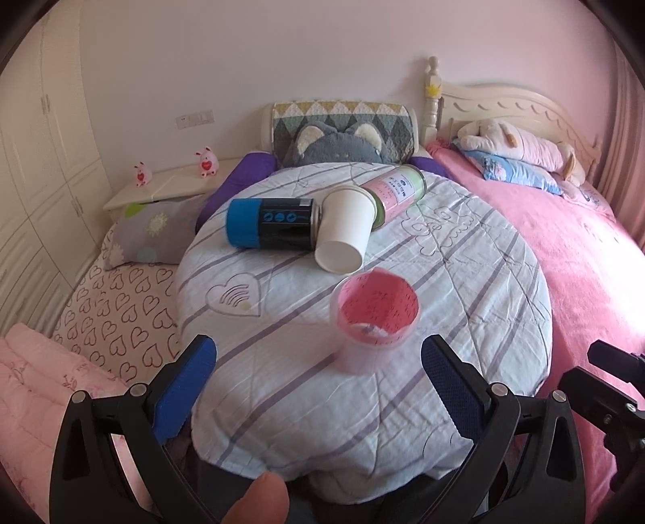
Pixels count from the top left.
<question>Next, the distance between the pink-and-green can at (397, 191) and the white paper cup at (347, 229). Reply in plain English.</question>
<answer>Straight-line distance, the pink-and-green can at (397, 191) to the white paper cup at (347, 229): 12.1 centimeters.</answer>
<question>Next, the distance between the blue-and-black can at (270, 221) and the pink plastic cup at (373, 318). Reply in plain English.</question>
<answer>Straight-line distance, the blue-and-black can at (270, 221) to the pink plastic cup at (373, 318): 16.1 centimeters.</answer>
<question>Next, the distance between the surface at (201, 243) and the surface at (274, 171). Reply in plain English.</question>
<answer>Straight-line distance, the surface at (201, 243) to the surface at (274, 171): 78.2 centimeters.</answer>
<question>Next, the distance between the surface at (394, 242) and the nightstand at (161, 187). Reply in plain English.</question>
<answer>Straight-line distance, the surface at (394, 242) to the nightstand at (161, 187): 136.2 centimeters.</answer>
